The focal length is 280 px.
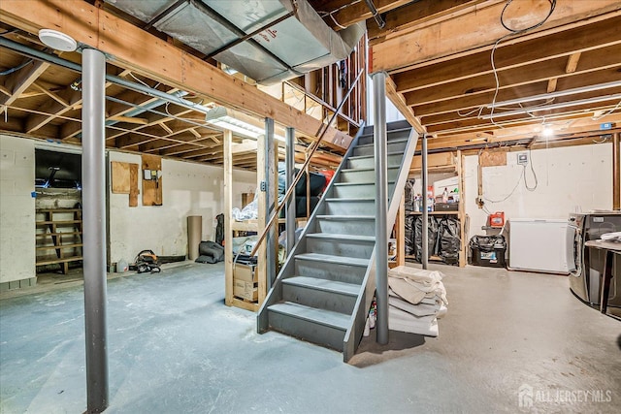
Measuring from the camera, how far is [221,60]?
2.43 metres

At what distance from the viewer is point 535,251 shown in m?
5.09

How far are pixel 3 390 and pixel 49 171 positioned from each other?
5070mm

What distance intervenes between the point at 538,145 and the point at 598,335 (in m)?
4.20

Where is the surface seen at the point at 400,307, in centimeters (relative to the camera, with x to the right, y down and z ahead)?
(91, 102, 282)

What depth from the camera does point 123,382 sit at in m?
1.97

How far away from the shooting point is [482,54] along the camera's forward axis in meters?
2.77

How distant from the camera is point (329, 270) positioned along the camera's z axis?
2.90m

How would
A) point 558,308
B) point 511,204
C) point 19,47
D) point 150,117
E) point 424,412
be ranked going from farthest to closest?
point 511,204 → point 150,117 → point 558,308 → point 19,47 → point 424,412

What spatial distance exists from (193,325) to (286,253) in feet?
4.13

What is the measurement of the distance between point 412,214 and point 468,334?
11.9 ft

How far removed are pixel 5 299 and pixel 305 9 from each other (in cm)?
542

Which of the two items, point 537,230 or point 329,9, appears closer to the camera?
point 329,9

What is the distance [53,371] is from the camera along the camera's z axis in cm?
211

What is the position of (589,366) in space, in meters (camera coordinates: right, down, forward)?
(2.09, 1.20, 2.09)

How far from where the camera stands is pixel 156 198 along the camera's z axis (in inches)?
251

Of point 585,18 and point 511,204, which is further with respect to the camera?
point 511,204

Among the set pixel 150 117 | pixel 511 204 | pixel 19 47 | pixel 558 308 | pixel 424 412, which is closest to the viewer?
pixel 424 412

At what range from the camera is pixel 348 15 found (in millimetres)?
2363

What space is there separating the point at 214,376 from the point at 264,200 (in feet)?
6.01

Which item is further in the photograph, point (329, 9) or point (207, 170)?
point (207, 170)

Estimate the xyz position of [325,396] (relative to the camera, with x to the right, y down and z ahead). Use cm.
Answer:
(10, 123, 182)

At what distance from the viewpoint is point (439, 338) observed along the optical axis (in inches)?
102
